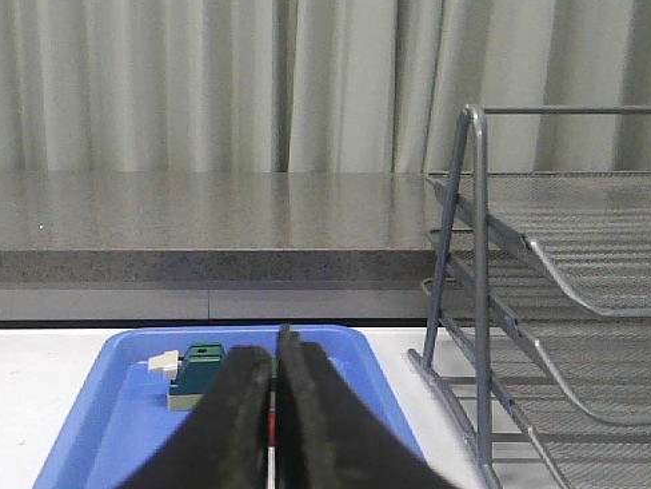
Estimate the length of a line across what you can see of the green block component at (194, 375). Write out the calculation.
True size ≈ 6.1 cm
Edges: (178, 408), (211, 343)
Apparent size = √((211 - 178)² + (408 - 343)²) = 73 px
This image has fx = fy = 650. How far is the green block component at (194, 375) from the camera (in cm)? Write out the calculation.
Distance = focal length × true size / apparent size = 650 × 6.1 / 73 = 54.3 cm
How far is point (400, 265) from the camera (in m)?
0.751
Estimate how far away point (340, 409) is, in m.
0.091
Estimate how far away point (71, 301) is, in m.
0.758
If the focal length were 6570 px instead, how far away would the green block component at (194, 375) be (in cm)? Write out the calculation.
Distance = focal length × true size / apparent size = 6570 × 6.1 / 73 = 549.0 cm
